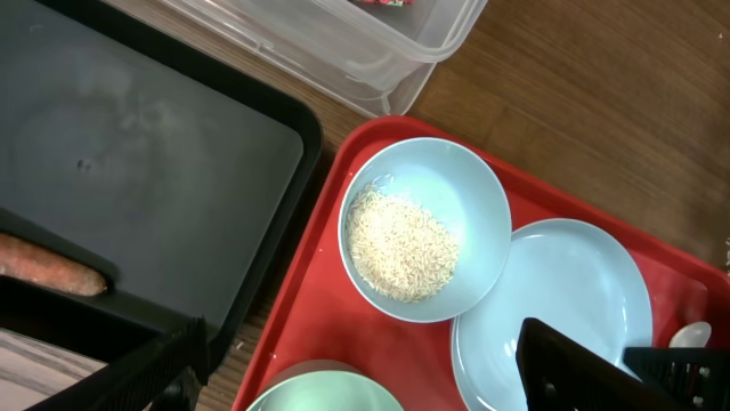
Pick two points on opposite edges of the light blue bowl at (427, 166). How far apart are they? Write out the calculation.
Physical size ≈ 12.1 cm
Edges: (395, 316), (453, 143)
Size in pixels = √((453 − 395)² + (316 − 143)²) = 182 px
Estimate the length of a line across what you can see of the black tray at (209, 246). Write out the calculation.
Physical size ≈ 18.8 cm
Edges: (73, 350), (173, 39)
Size in pixels = √((173 − 73)² + (350 − 39)²) = 327 px
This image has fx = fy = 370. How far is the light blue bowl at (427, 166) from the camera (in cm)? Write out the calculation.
Depth = focal length × physical size ÷ size in pixels = 370 × 12.1 ÷ 182 = 24.6 cm
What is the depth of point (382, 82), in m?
0.275
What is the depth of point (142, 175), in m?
0.245
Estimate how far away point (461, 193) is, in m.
0.277
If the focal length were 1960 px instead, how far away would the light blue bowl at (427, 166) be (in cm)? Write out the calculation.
Depth = focal length × physical size ÷ size in pixels = 1960 × 12.1 ÷ 182 = 130.3 cm
